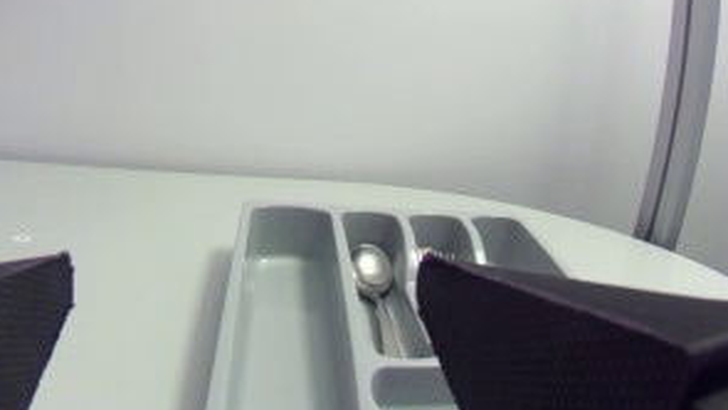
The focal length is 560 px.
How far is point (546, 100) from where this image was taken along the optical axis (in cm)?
85.9

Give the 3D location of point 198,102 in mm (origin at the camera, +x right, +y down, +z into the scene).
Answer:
(-232, -143, 756)

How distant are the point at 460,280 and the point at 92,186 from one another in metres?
0.68

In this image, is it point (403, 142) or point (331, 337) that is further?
point (403, 142)

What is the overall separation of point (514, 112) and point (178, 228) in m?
0.54

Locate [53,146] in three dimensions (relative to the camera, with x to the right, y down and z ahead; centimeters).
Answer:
(-45.6, -7.7, 73.5)

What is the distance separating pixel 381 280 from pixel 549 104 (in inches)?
20.02

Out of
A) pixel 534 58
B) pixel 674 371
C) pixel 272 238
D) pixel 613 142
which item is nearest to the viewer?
pixel 674 371

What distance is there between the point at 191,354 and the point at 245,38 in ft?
1.61

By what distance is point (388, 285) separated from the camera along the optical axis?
506 millimetres

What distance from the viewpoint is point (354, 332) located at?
36.0 centimetres

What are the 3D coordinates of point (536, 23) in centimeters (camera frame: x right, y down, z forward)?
(27.6, -26.8, 81.1)

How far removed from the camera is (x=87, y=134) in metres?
0.74

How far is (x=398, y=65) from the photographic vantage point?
0.79 m

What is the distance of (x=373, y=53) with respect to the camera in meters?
0.78

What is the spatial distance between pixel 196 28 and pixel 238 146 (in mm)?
181

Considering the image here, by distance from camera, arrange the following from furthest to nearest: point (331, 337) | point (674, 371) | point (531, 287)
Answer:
point (331, 337) > point (531, 287) > point (674, 371)

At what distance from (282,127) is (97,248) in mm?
353

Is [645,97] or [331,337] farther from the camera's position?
[645,97]

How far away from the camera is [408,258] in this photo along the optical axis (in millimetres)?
492

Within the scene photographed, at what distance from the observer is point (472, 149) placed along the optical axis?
0.86 meters

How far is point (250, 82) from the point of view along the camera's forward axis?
76.1 centimetres
